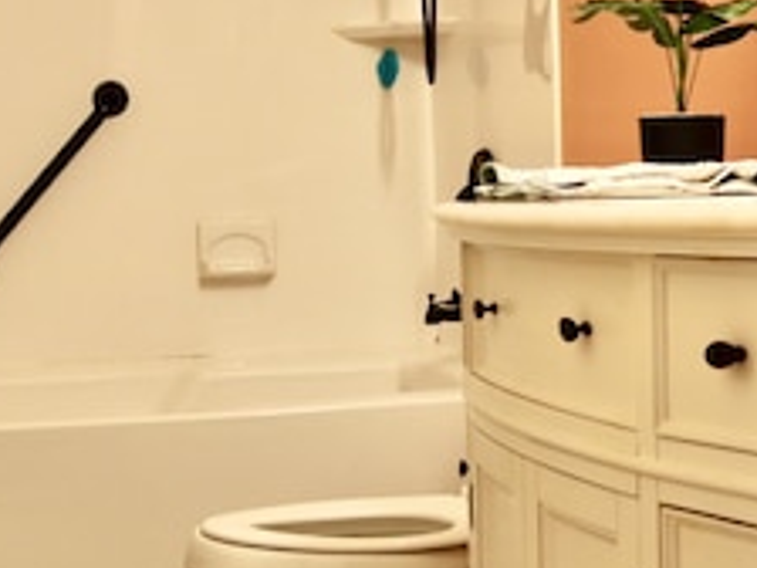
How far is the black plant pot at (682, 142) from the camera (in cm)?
222.1
